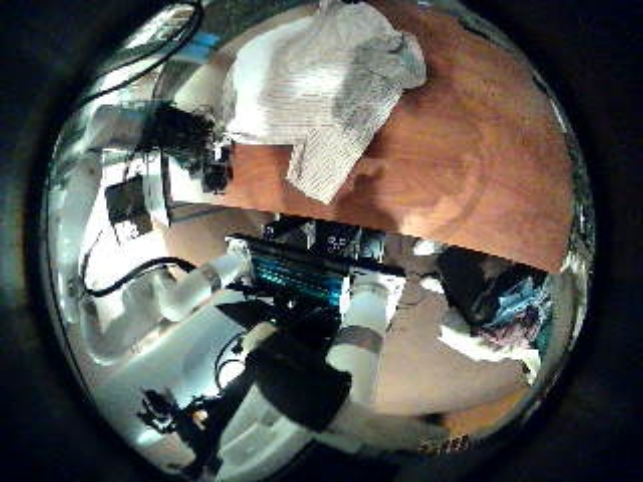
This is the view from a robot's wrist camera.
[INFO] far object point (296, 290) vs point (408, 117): point (296, 290)
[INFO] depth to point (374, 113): 17.2 centimetres
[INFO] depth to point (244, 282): 54.1 centimetres
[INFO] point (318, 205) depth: 27.9 centimetres
